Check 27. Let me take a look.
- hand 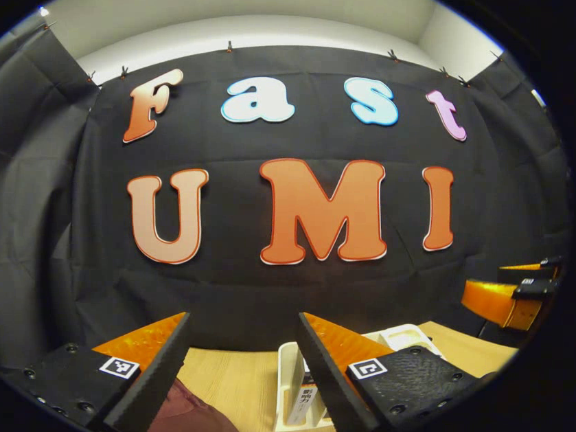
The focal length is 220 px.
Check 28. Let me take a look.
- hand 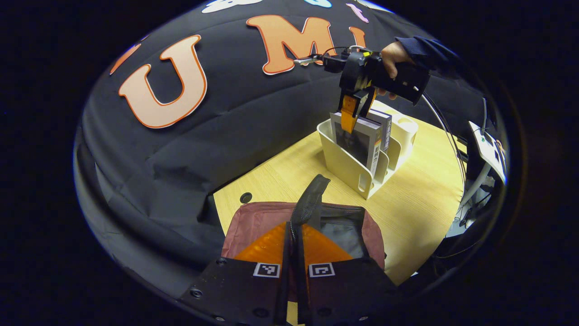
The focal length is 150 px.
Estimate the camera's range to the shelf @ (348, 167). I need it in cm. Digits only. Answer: 40.7
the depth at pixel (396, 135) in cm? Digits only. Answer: 42.4
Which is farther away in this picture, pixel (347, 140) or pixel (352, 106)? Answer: pixel (347, 140)
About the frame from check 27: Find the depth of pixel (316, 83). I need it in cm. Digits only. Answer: 63.5
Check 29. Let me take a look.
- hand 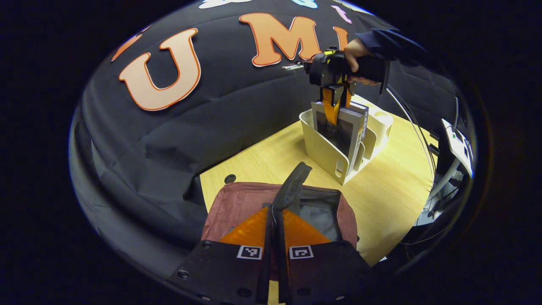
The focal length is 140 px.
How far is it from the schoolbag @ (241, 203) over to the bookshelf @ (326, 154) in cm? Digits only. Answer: 31.0
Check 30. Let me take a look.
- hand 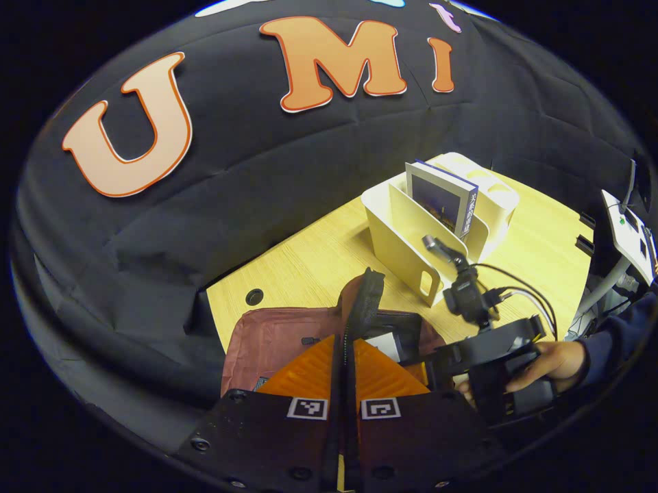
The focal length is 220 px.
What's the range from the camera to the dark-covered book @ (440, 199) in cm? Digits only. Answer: 37.9
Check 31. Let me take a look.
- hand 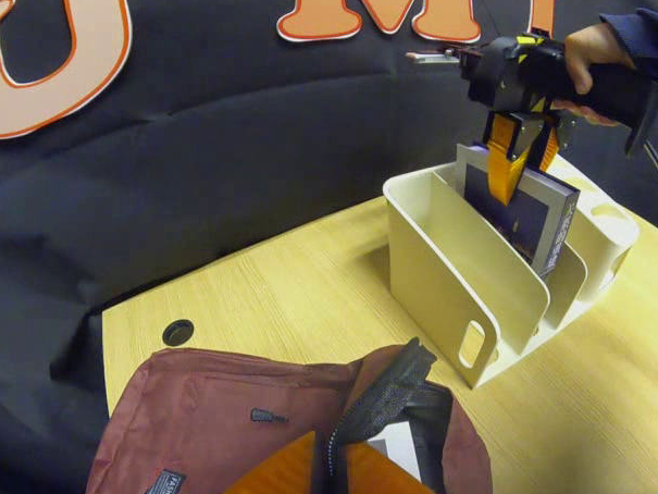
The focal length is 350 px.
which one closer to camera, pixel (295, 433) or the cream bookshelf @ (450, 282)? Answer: pixel (295, 433)
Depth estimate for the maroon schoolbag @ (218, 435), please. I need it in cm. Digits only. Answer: 27.1
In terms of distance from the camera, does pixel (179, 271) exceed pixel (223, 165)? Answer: Yes.
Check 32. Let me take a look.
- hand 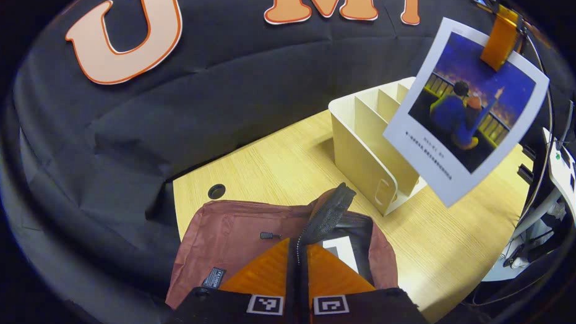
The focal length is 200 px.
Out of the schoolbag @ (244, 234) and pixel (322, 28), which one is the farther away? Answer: pixel (322, 28)
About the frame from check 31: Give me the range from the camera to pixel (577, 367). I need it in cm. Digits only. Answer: 36.7
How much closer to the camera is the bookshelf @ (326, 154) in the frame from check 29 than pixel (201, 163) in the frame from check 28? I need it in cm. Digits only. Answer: 6.7
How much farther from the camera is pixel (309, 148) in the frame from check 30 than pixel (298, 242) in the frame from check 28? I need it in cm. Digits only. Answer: 36.8
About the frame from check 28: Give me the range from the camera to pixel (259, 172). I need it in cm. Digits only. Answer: 64.3
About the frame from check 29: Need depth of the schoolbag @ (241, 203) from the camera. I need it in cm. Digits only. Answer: 34.5
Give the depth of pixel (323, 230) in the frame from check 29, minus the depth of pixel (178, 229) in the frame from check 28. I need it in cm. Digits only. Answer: -8.1
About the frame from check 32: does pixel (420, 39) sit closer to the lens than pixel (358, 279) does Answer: No.
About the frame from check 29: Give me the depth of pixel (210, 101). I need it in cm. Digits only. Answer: 40.5
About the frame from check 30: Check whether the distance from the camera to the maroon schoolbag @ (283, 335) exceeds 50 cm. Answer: No.
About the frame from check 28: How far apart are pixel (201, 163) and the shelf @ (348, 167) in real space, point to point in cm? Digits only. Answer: 51.7
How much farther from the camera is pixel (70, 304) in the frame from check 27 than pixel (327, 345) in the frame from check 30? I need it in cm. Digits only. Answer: 26.8
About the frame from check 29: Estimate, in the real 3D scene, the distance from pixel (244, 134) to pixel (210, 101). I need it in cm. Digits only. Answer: 23.4
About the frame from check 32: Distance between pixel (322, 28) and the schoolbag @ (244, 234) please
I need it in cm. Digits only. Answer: 57.4
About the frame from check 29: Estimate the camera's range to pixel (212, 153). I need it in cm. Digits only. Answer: 57.7
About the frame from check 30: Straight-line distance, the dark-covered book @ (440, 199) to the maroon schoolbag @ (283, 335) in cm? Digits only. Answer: 41.8
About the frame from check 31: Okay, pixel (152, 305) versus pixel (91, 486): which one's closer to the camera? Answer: pixel (91, 486)
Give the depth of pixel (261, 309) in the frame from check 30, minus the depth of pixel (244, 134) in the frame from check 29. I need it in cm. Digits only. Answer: -19.9
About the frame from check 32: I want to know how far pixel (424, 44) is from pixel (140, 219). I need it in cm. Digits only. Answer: 132.2
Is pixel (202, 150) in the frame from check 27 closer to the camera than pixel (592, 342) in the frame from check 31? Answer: No.
